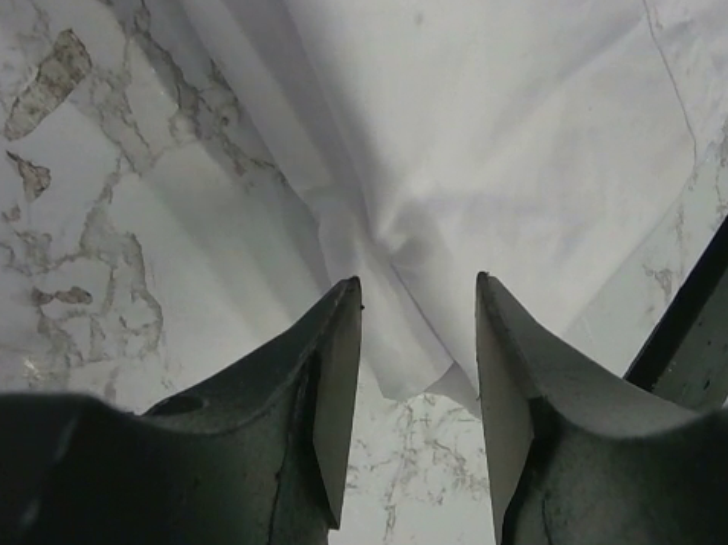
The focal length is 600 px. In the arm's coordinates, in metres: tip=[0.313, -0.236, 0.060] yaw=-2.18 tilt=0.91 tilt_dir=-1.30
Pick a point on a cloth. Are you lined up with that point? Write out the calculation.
Cloth: pixel (486, 49)
Spot straight below the gripper: (349, 262)
Offset right in the picture ≈ 0.032 m
Offset up in the picture ≈ 0.059 m
Picture right, in the arm's axes = (cos(yaw), sin(yaw)) = (cos(-2.18), sin(-2.18)) = (-0.572, -0.820)
Picture up, in the arm's axes = (-sin(yaw), cos(yaw)) = (0.820, -0.572)
Move = offset right × picture right + offset up × picture up = 0.032 × (-0.572, -0.820) + 0.059 × (0.820, -0.572) = (0.030, -0.060) m
Target = tip + move = (0.313, -0.236) + (0.030, -0.060) = (0.343, -0.296) m
Distance to move = √(0.030² + (-0.060)²) = 0.067 m
Lined up (within 0.02 m)? 0.067 ≥ 0.02, so no
